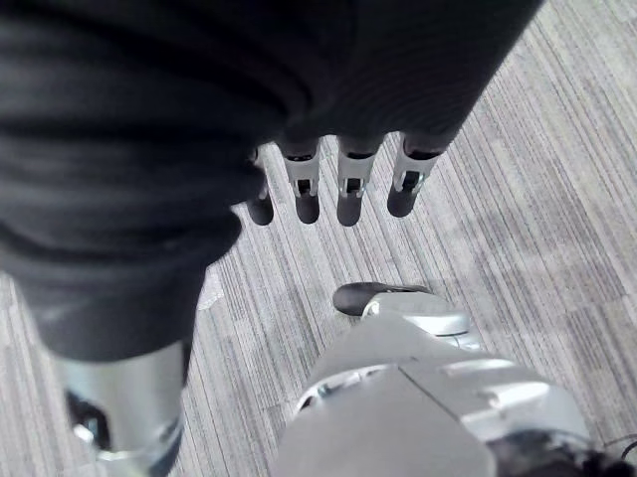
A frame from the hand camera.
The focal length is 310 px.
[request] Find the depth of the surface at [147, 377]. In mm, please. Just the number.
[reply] 66
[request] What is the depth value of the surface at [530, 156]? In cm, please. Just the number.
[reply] 57.1
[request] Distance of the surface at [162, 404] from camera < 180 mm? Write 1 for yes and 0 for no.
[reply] 1
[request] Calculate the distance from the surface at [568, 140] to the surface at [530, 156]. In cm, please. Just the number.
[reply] 7.0
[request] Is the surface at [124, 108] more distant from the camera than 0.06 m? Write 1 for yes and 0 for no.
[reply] 0
